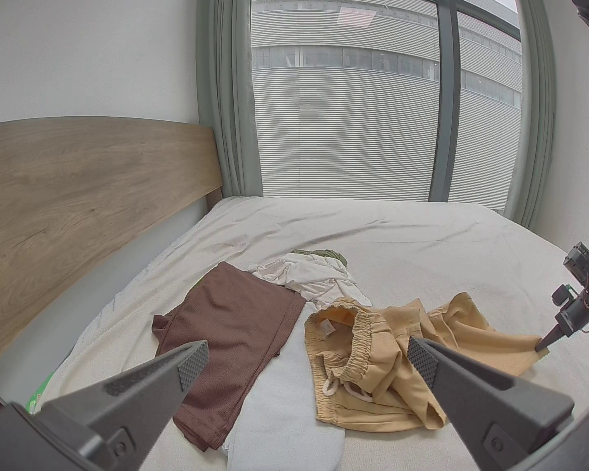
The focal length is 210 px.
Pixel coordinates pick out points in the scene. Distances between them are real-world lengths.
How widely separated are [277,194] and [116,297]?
120.6 cm

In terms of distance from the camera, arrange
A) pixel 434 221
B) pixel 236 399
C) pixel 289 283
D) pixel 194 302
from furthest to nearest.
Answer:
pixel 434 221
pixel 289 283
pixel 194 302
pixel 236 399

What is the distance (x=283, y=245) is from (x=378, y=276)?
1.119 ft

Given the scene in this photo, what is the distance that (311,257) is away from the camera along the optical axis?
24.72 inches

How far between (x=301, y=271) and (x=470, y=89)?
70.69 inches

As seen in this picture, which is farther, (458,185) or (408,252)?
(458,185)

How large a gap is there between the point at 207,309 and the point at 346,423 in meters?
0.309

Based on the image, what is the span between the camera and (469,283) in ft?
1.693

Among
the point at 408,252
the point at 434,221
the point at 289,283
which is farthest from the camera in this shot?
the point at 434,221

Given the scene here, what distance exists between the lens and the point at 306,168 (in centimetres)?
145.6

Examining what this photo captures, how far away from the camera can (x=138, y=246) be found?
662 mm

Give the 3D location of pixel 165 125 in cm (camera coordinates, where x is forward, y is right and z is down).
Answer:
(76.5, -54.6, -46.0)

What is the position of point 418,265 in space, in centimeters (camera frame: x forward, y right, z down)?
(62.3, 39.8, 9.8)

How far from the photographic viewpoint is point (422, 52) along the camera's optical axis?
1.089 metres

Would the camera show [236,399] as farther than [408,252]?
No

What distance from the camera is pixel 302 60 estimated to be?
1.183 metres

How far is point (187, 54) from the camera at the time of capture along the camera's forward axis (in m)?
0.934

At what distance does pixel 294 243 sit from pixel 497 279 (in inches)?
28.01

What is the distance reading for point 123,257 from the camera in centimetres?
57.9

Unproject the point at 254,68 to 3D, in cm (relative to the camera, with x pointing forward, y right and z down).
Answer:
(120.9, -28.2, -112.1)

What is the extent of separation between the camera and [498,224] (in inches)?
37.36

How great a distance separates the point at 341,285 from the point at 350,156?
1180 mm
